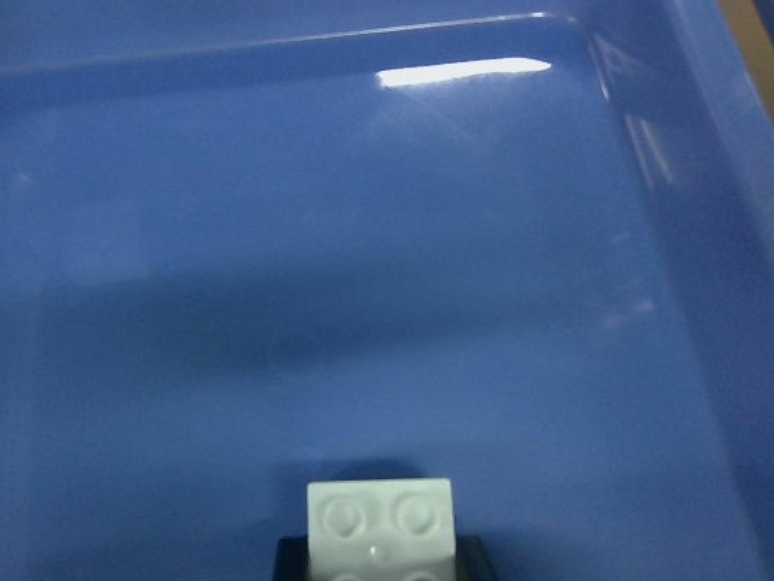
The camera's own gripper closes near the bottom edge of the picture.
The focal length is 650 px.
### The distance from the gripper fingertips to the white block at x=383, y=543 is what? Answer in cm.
2.4

